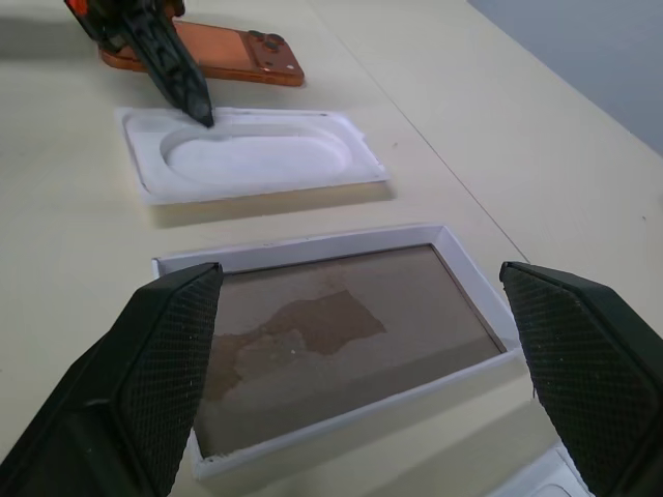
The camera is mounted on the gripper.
Of the surface at (x=199, y=352) and the surface at (x=153, y=178), the one sitting further away is the surface at (x=153, y=178).
The scene depth at the surface at (x=557, y=360) is 7.8 cm.
In this photo, of the surface at (x=344, y=380) and the surface at (x=327, y=273), the more distant one is the surface at (x=327, y=273).
In camera coordinates, the surface at (x=490, y=428) has a depth of 19.4 cm.
The camera's distance to the surface at (x=135, y=233) comes out to 20.8 cm.
Going straight from the surface at (x=135, y=233) to the surface at (x=199, y=352) covers 14.7 cm.
